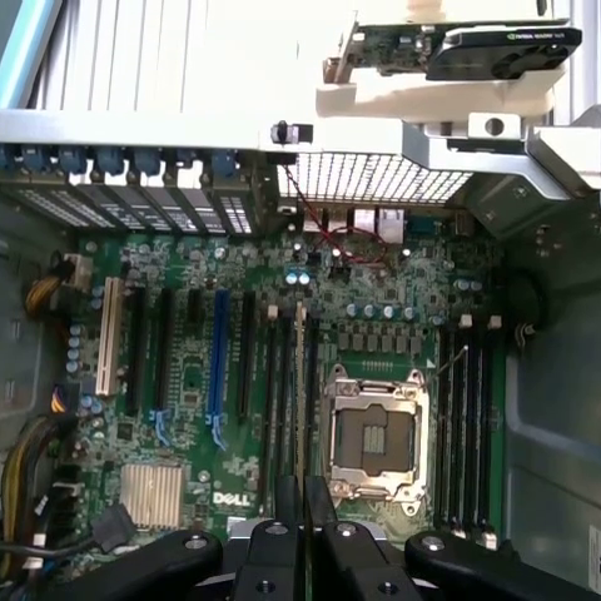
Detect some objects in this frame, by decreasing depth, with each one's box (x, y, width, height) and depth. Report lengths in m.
blue plastic object: [205, 290, 25, 161]; 0.370 m
green motherboard: [65, 217, 437, 328]; 0.368 m
silver heatsink: [120, 465, 64, 65]; 0.355 m
silver CPU socket: [326, 366, 103, 150]; 0.354 m
blue plastic object: [149, 409, 23, 38]; 0.349 m
blue plastic object: [21, 146, 30, 27]; 0.260 m
blue plastic object: [58, 146, 30, 29]; 0.259 m
blue plastic object: [134, 149, 26, 28]; 0.258 m
blue plastic object: [96, 146, 28, 29]; 0.256 m
blue plastic object: [212, 150, 25, 29]; 0.255 m

